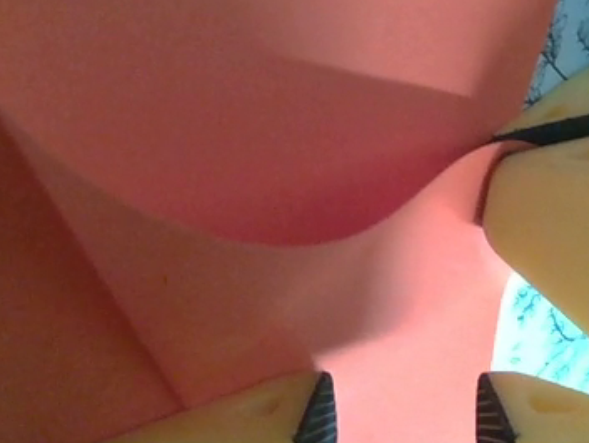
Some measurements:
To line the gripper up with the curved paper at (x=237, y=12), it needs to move 2 centimetres to the left.
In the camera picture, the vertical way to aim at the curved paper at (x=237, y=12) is up.
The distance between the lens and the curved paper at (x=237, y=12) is 7 centimetres.
